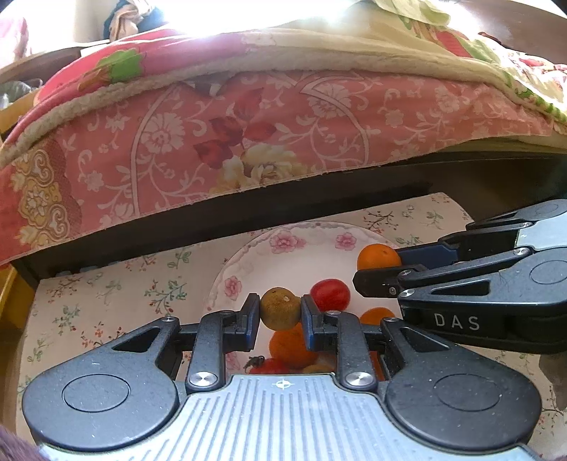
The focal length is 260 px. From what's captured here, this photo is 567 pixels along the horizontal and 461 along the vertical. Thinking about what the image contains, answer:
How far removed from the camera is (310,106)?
0.769 feet

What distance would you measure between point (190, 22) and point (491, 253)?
0.328 meters

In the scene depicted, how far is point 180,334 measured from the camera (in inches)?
3.67

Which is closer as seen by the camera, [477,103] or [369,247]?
[369,247]

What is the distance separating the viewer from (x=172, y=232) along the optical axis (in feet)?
0.884

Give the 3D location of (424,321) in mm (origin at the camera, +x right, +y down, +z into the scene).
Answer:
(55, 32, 90)

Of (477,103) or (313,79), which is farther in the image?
(477,103)

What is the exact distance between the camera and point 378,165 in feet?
0.912

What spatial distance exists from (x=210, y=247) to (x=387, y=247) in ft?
0.597

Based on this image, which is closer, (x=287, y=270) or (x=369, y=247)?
(x=369, y=247)

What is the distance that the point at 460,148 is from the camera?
0.973 feet

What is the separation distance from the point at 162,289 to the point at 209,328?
0.581ft

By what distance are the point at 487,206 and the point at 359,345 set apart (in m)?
0.497

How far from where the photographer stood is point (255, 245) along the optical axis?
0.238m

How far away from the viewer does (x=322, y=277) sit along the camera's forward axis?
0.237m

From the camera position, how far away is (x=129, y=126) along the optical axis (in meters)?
0.204

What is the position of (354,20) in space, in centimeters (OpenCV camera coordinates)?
(9.1, -27.9, 24.2)

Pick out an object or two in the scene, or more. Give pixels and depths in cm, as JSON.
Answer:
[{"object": "brown-green round fruit", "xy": [280, 307], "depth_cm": 14.1}, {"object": "white floral plate", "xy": [284, 245], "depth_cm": 24.7}]
